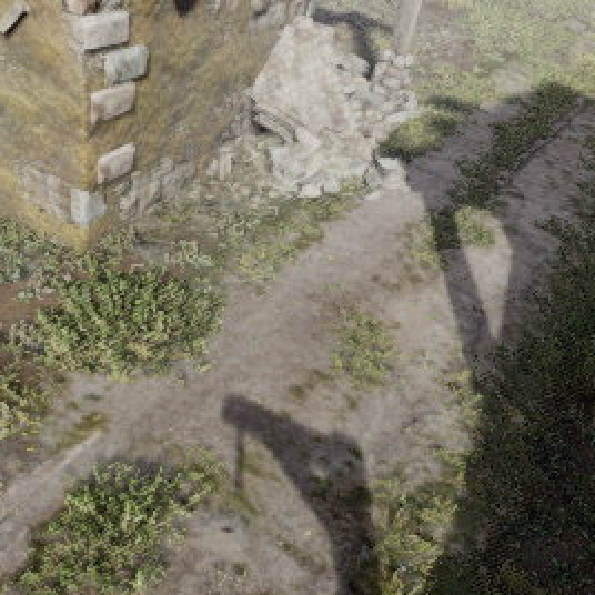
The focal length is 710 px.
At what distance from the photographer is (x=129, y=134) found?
9372mm

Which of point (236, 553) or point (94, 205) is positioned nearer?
point (236, 553)

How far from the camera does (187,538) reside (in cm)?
636

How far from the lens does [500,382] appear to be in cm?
835

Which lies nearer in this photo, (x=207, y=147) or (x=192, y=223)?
(x=192, y=223)

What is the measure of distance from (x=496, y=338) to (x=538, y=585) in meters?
3.33

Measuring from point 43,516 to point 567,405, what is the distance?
596cm

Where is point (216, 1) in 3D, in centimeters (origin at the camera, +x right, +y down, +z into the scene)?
(-111, -412, 996)

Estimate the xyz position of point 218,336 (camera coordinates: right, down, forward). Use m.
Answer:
(-0.92, 0.46, 8.45)

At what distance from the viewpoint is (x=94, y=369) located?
7612 millimetres

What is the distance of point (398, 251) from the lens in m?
10.3

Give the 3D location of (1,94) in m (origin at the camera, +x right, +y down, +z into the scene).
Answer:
(-3.60, -2.48, 8.87)

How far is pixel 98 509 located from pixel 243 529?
1298 mm

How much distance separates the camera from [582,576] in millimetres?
6601

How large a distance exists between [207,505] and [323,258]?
4283 millimetres

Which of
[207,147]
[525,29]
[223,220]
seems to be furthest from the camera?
[525,29]

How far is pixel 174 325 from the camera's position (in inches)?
339

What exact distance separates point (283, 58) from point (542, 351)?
21.7ft

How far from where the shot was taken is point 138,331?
8.28 m

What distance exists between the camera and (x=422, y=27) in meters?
18.9

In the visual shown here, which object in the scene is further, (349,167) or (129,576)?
(349,167)

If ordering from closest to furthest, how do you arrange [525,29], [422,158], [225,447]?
[225,447], [422,158], [525,29]

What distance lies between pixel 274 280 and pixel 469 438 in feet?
10.9
